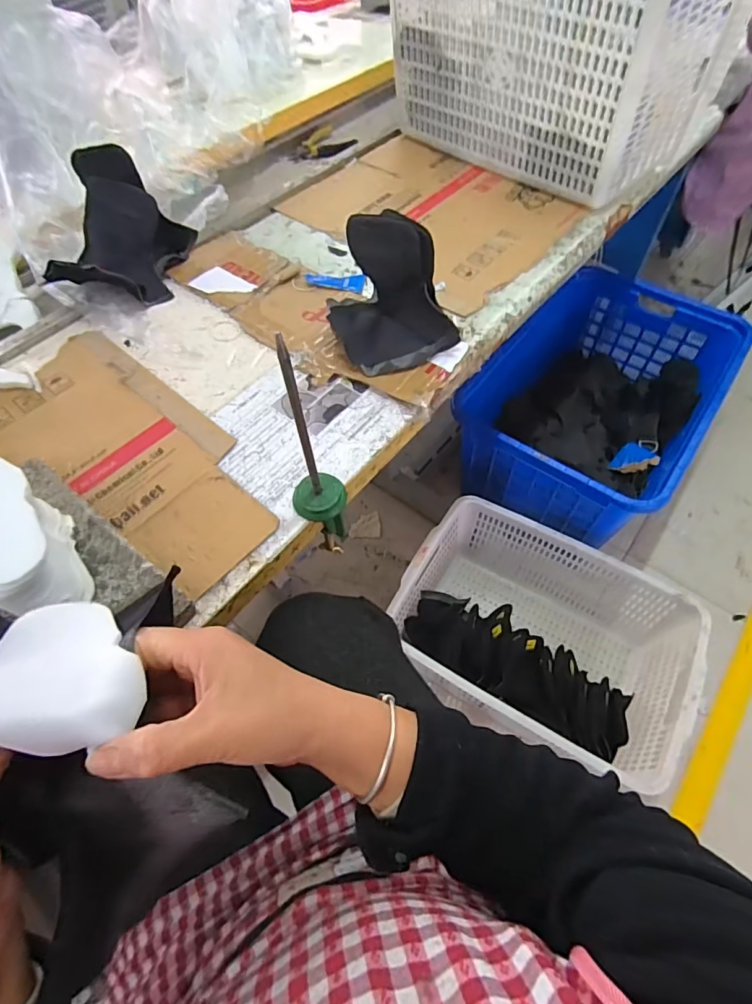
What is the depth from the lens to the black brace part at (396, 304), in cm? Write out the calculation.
Opposite edges: (386, 209), (386, 375)
True span across the line of sight ≈ 22.4 cm
Span in pixels = 375 − 209 = 166 px
Focal length ≈ 490 px
Depth = focal length × true span / span in pixels = 490 × 22.4 / 166 = 66.1 cm
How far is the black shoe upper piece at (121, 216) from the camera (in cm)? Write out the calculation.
Opposite edges: (116, 144), (83, 284)
True span across the line of sight ≈ 22.0 cm
Span in pixels = √((116 − 83)² + (284 − 144)²) = 144 px
Depth = focal length × true span / span in pixels = 490 × 22.0 / 144 = 74.9 cm
